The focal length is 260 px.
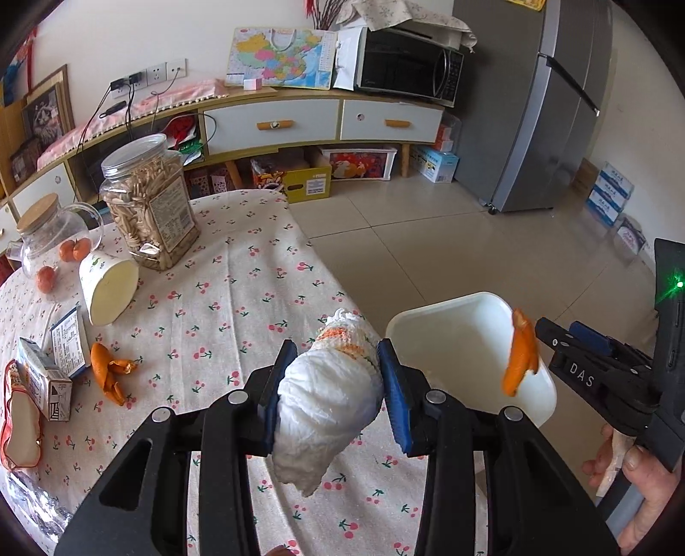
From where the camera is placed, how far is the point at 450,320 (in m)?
0.378

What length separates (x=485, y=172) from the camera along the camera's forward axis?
3.327ft

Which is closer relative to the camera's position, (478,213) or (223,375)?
(223,375)

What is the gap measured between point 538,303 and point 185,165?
1.293m

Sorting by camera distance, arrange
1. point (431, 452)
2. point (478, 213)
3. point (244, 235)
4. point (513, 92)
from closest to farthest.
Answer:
point (431, 452) < point (244, 235) < point (513, 92) < point (478, 213)

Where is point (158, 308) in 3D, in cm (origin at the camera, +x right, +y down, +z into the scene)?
(-19.9, 2.8, 24.5)

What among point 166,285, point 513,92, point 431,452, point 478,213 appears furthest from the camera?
point 478,213

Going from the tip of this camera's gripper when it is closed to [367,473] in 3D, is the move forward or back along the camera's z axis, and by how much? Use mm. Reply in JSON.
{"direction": "forward", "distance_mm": 37}

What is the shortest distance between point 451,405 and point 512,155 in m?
1.200

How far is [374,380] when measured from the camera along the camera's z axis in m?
0.091

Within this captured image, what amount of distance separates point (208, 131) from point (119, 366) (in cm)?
80.1

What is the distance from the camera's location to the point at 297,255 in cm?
31.9

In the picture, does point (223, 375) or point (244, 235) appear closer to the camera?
point (223, 375)

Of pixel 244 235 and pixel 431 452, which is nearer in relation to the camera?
pixel 431 452

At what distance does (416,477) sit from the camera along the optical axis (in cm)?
16.4

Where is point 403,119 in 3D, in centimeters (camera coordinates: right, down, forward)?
(27.2, -67.3, 90.7)

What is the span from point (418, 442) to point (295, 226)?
32.7 cm

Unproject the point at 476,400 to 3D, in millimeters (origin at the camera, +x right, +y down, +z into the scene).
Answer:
(275, 233, 432)

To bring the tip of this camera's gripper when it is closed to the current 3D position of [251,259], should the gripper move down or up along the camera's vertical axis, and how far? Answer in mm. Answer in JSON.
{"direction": "up", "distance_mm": 63}

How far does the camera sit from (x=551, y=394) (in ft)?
0.849

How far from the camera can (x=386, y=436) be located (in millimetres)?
191

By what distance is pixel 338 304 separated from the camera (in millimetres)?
279

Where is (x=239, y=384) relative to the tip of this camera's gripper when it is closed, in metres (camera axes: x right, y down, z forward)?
(-0.084, 0.052, 0.074)

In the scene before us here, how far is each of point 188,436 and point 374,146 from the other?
117.2 cm

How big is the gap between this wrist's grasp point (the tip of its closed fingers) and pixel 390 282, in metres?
0.626

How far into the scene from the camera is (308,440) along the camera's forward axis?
0.221ft

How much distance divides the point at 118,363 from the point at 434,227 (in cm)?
99.3
